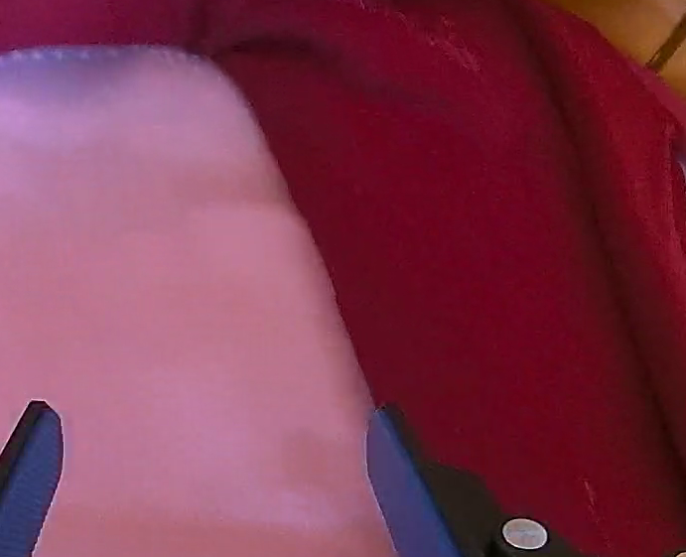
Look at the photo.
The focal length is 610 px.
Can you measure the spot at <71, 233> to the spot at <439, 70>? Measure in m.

It comes to 0.189m.

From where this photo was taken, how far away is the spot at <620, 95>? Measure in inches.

14.3in or so.

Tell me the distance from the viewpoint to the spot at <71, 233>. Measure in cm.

The depth is 18.9cm.

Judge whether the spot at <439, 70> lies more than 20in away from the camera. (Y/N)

N.

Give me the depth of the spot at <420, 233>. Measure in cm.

23.1cm, roughly.

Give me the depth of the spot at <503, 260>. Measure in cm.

It's 24.3cm away.

